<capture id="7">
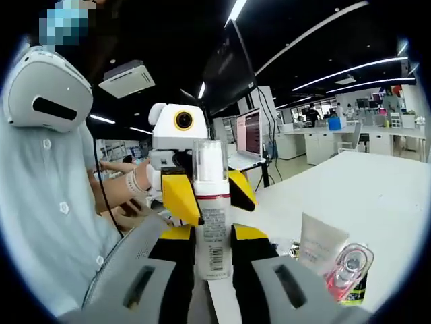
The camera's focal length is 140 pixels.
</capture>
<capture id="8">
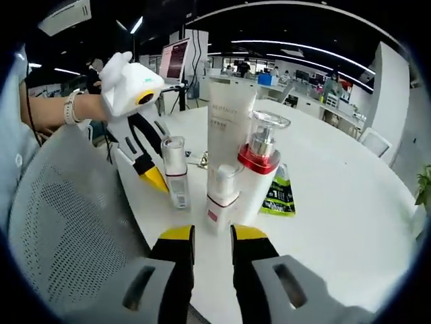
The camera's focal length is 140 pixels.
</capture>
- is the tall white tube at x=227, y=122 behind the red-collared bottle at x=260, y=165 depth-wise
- Yes
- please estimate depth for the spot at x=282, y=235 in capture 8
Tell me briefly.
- Estimated at 18.3 cm.
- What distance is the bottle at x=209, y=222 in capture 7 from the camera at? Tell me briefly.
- Maybe 9.8 cm.
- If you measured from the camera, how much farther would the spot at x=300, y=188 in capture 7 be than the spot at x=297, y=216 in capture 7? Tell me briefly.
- Around 15.7 cm, I think.
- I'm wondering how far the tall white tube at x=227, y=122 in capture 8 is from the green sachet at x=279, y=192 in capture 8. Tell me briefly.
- Estimated: 18.7 cm.
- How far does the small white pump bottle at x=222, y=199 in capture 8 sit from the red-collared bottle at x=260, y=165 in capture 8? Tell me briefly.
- Around 4.9 cm, point to point.
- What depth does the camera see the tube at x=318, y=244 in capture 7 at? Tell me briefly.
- Somewhere near 9.2 cm.
